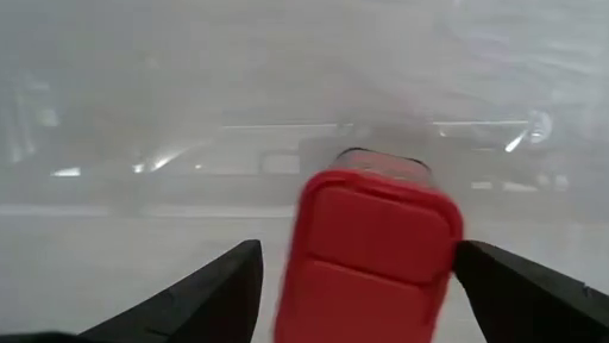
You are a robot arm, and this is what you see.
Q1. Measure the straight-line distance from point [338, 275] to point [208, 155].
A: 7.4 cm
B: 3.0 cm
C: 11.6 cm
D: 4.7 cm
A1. C

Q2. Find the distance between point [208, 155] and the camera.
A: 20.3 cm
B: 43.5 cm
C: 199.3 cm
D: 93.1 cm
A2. A

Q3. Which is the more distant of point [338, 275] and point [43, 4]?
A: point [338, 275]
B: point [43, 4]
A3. B

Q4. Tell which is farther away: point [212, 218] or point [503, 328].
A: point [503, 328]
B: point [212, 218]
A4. B

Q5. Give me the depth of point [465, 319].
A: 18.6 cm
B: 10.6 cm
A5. A

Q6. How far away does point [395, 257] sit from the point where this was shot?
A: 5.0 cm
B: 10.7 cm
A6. B

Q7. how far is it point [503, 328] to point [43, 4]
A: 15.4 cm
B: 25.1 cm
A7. B

